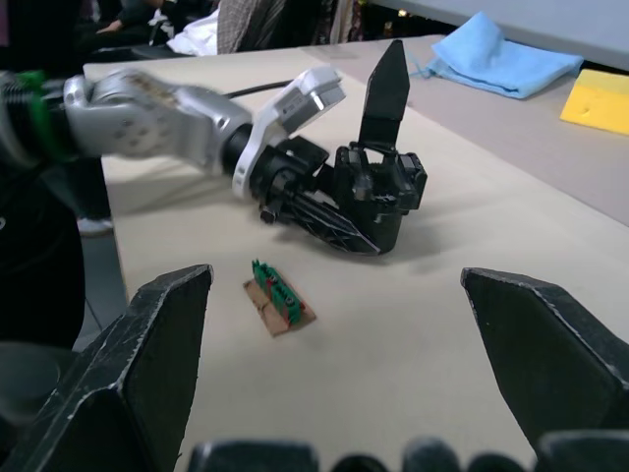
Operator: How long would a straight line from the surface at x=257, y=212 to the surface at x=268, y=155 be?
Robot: 6.1 centimeters
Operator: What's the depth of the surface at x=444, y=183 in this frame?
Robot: 35.9 centimeters
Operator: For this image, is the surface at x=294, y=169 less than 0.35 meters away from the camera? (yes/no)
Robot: yes
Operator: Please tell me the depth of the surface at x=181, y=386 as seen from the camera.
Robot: 7.8 centimeters
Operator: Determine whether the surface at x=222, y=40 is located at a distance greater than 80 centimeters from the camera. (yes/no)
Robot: yes
